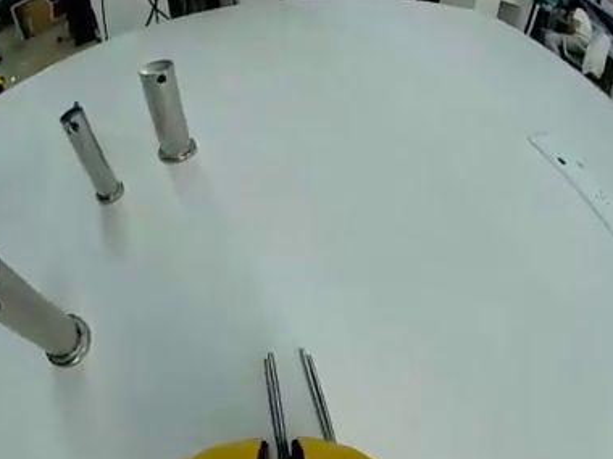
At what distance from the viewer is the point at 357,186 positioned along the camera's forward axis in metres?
0.20

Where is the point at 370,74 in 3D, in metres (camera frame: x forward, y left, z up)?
(0.301, -0.064, 0.149)

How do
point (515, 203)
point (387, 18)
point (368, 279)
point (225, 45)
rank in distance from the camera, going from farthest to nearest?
point (387, 18) > point (225, 45) > point (515, 203) > point (368, 279)

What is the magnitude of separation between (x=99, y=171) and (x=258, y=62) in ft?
0.67

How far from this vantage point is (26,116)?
0.26 metres

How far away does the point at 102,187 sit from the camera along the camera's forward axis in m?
0.17

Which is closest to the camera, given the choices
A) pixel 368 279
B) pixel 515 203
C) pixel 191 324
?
pixel 191 324

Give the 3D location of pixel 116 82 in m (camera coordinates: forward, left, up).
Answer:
(0.285, 0.182, 0.158)

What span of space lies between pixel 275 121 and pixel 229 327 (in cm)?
15.4

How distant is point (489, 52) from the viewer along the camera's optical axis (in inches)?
17.28

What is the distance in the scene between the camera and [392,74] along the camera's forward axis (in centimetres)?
30.7

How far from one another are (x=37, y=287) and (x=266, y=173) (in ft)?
0.49

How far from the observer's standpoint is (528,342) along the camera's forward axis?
14.6 centimetres

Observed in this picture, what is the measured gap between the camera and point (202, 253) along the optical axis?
0.533 ft

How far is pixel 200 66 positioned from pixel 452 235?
269 millimetres

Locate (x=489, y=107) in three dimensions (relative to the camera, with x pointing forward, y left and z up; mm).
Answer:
(298, -188, 131)

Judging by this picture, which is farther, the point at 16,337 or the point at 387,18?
the point at 387,18

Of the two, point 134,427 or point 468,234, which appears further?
point 468,234

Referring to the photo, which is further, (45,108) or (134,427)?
(45,108)

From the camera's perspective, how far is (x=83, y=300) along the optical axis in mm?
141

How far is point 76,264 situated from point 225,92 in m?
0.18

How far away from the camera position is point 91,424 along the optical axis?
10.5cm

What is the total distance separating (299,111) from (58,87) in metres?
0.29
